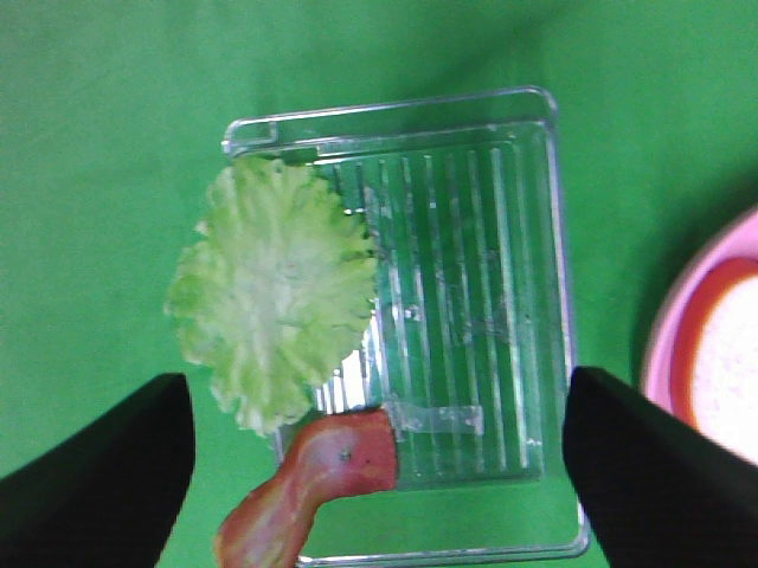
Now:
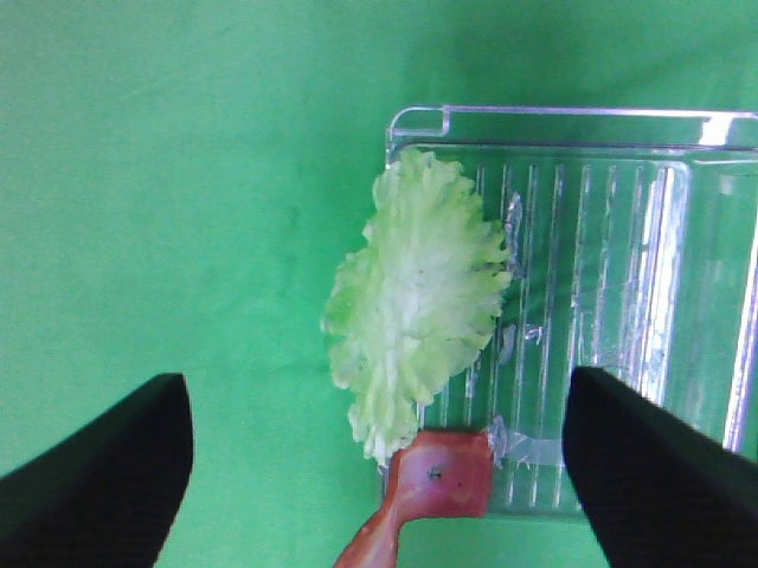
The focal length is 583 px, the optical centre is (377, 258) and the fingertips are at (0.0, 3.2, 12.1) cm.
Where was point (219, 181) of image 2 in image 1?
[112, 212]
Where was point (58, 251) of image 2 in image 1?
out of view
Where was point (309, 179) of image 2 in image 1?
[190, 200]
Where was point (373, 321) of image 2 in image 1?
[227, 306]
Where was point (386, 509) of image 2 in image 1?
[280, 480]
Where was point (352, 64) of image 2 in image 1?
[208, 95]
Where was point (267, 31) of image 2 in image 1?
[131, 76]
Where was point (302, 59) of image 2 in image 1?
[165, 96]
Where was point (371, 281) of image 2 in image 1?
[218, 271]
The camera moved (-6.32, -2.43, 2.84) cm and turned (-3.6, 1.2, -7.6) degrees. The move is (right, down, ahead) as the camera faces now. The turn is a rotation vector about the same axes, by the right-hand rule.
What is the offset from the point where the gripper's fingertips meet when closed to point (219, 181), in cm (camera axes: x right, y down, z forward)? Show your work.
Match in image 1: (112, 212)
Lens distortion: small
Without the rotation = (112, 212) rotated by (3.6, -1.2, 7.6) degrees = (106, 138)
Disparity in x = 106 - 219 = -113 px
Pixels from centre = 106 - 377 = -271 px
Depth = (focal length * move right - pixels from centre * move ahead) / disparity = (583 * (-6.32) - (-271) * 2.84) / (-113) = (-3684.56 - (-769.64)) / (-113) = -2914.92 / (-113) = 25.8 cm
Right of the camera = (x - centre x) * depth / focal length = (219 - 377) * 25.8 / 583 = -7.0 cm
Down from the camera = (y - centre y) * depth / focal length = (181 - 258) * 25.8 / 583 = -3.4 cm
Offset = (right, down, depth) - fingertips = (-7.0, -3.4, 25.8) - (0.0, 3.2, 12.1) = (-7.0, -6.6, 13.7) cm
Would the fingertips close on that exact spot? no
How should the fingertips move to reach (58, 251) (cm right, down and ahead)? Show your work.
Match in image 1: out of view, so can't triangulate
Depth by eye ~ 26.9 cm
Right of the camera ~ -14.5 cm
Down from the camera ~ -0.3 cm
Offset = (right, down, depth) - fingertips = (-14.5, -0.3, 26.9) - (0.0, 3.2, 12.1) = (-14.5, -3.5, 14.8) cm
Would the fingertips close on that exact spot? no
